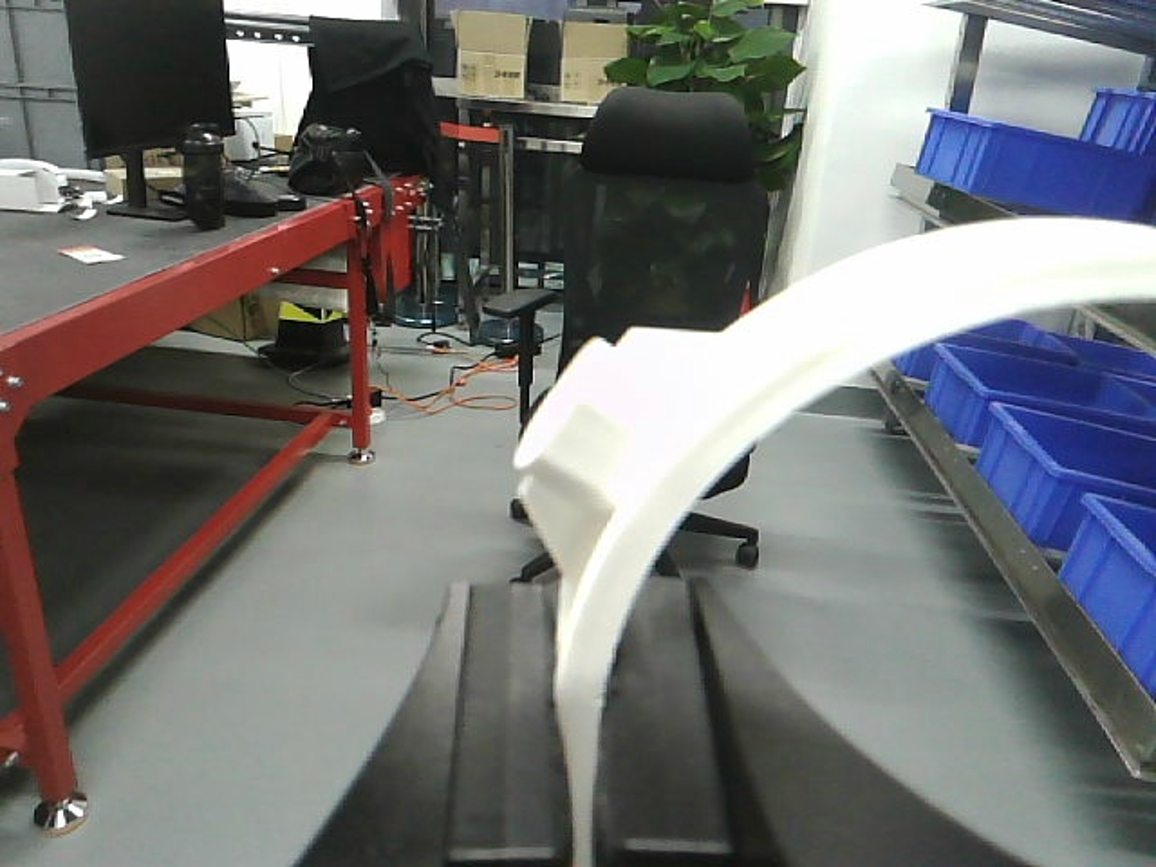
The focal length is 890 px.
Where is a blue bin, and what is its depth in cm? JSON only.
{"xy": [985, 158], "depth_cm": 205.0}
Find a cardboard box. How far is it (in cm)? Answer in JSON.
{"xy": [492, 37], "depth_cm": 326.0}
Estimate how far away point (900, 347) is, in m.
0.084
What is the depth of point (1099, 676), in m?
1.365
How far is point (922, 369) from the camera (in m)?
2.447
